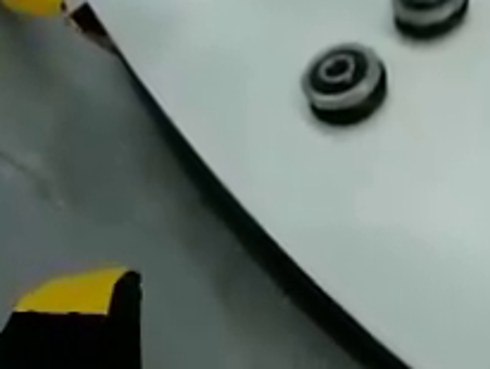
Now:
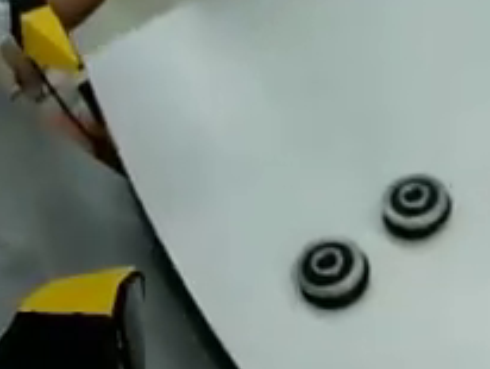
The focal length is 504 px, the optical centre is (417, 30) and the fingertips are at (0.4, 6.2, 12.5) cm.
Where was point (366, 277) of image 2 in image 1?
[382, 82]
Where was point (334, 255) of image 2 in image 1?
[344, 62]
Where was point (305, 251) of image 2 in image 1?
[312, 63]
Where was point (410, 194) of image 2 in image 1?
out of view
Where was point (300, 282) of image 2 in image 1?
[308, 95]
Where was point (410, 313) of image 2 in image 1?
[430, 127]
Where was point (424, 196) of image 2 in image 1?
out of view
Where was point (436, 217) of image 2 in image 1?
[452, 12]
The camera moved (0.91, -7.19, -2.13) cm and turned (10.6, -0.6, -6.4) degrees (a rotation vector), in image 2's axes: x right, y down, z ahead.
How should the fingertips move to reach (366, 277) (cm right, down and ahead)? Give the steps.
Same point in image 1: (382, 82)
Lens distortion: too large to triangulate
Estimated depth ≈ 26.5 cm
Right of the camera ≈ -3.0 cm
Down from the camera ≈ 14.2 cm
From the fingertips = (right, down, depth) - fingertips = (-3.0, 14.2, 26.5) - (0.4, 6.2, 12.5) = (-3.4, 8.0, 14.0) cm
Between the fingers? no
